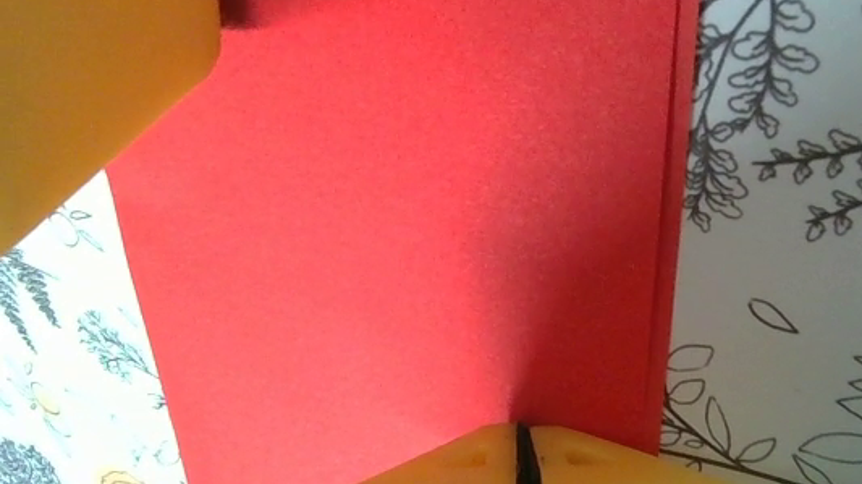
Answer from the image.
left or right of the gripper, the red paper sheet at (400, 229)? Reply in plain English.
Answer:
In the photo, the red paper sheet at (400, 229) is found to the left of the gripper.
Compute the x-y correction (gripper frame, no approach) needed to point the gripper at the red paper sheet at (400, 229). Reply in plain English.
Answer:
To center the red paper sheet at (400, 229) on the tool axis, the gripper moves 1.8 cm to the left and 3.4 cm up.
